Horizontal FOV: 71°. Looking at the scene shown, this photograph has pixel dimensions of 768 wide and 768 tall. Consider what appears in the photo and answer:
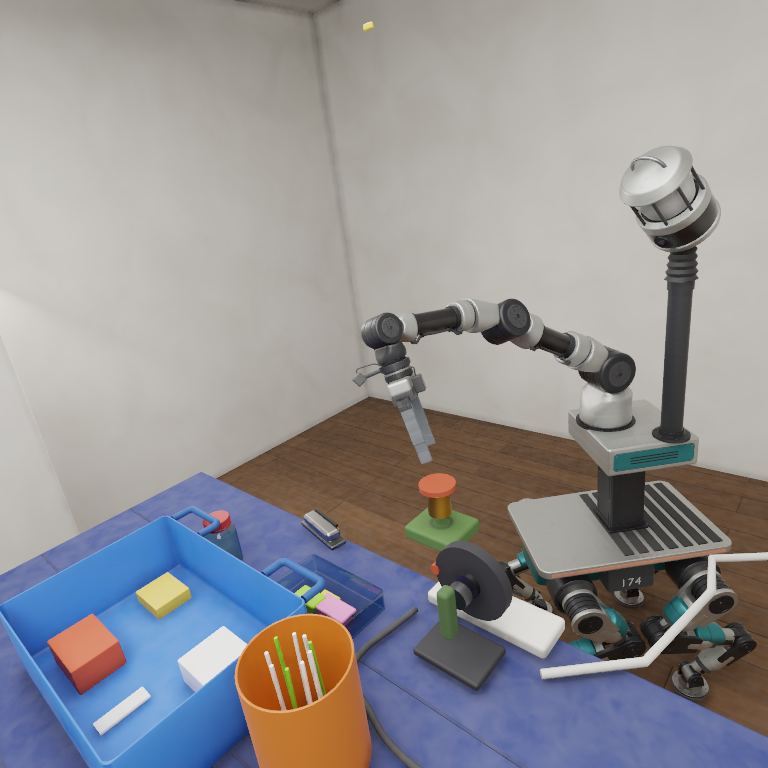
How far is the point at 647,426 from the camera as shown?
1460 millimetres

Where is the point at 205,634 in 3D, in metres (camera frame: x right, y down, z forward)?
(-0.367, 0.515, 1.107)

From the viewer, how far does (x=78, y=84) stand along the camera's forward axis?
246.9cm

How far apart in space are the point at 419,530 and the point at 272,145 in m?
2.809

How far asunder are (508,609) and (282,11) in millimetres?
3527

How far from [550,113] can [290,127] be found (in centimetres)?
159.9

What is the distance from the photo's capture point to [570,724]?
2.758 ft

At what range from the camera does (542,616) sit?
3.317ft

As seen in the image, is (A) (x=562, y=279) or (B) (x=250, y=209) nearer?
(A) (x=562, y=279)

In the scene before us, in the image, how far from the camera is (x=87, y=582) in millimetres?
1170

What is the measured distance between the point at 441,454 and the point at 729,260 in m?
1.750

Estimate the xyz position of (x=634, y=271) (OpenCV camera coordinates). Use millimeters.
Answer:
(1228, -552, 2638)

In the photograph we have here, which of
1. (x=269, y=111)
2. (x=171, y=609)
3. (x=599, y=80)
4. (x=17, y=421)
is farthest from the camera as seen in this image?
(x=269, y=111)

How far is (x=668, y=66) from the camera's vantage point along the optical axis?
2.267 metres

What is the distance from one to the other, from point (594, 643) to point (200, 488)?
1259 mm

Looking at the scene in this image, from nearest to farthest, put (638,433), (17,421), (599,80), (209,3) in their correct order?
(638,433) < (17,421) < (599,80) < (209,3)

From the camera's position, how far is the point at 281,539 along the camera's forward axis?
4.562 ft

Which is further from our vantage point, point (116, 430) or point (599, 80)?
point (116, 430)

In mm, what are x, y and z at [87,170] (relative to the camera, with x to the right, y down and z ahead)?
(-1403, -1011, 2547)

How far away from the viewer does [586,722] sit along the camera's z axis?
840mm

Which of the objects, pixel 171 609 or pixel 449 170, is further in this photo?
pixel 449 170

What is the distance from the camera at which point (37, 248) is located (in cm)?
244.0

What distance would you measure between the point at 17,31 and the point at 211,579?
2.486 m
